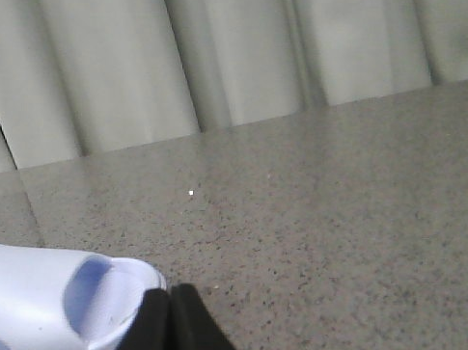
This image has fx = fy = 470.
1. how far left-right is the slipper seen at (3, 323) relative to the hand
8.2 centimetres left, roughly.
2. Using the camera on my hand, how far up or down is the slipper seen at (3, 323) from where I point?
It's 7.1 centimetres down.
3. Along the tool's pointing axis, how far past the tip is the slipper seen at (3, 323)?
Looks like 9.9 centimetres.
